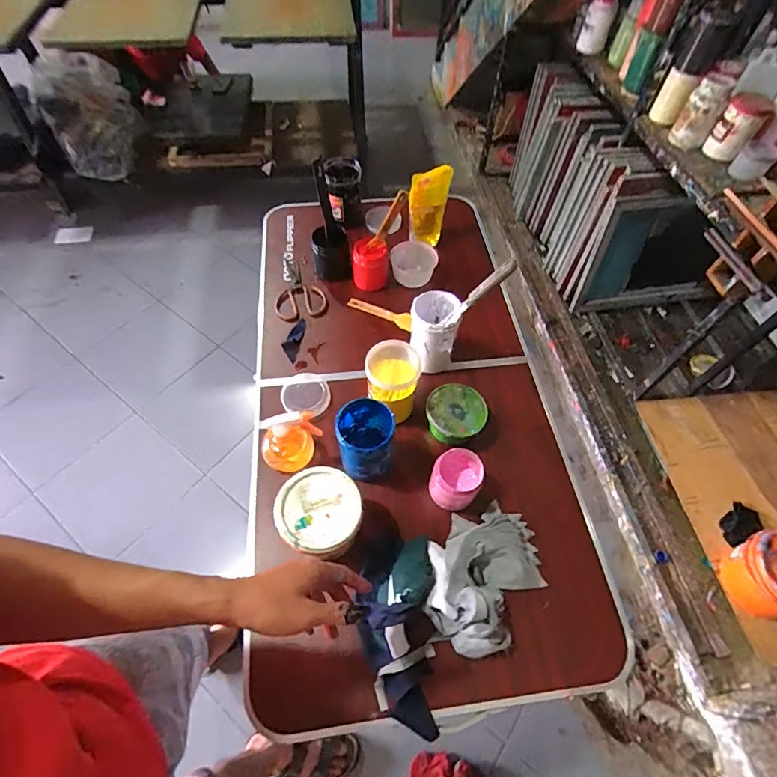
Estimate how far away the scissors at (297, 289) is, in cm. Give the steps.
Edges: (292, 258), (292, 322)
Real span parallel to the image plane ≈ 15.6 cm
Span in the image = 322 - 258 = 64 px
Focal length ≈ 430 px
Distance from the camera = focal length * real span / span in the image = 430 * 15.6 / 64 = 104.8 cm
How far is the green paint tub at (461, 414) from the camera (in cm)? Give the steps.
Edges: (425, 414), (489, 414)
Real span parallel to the image plane ≈ 12.5 cm
Span in the image = 489 - 425 = 64 px
Distance from the camera = focal length * real span / span in the image = 430 * 12.5 / 64 = 84.0 cm
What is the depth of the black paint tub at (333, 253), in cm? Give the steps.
Edges: (324, 225), (332, 282)
Real span parallel to the image plane ≈ 14.0 cm
Span in the image = sqrt((332 - 324)^2 + (282 - 225)^2) = 58 px
Distance from the camera = focal length * real span / span in the image = 430 * 14.0 / 58 = 103.8 cm
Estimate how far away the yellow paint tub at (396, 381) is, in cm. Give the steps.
Edges: (396, 339), (396, 423)
Real span parallel to the image plane ≈ 16.1 cm
Span in the image = 423 - 339 = 84 px
Distance from the camera = focal length * real span / span in the image = 430 * 16.1 / 84 = 82.4 cm
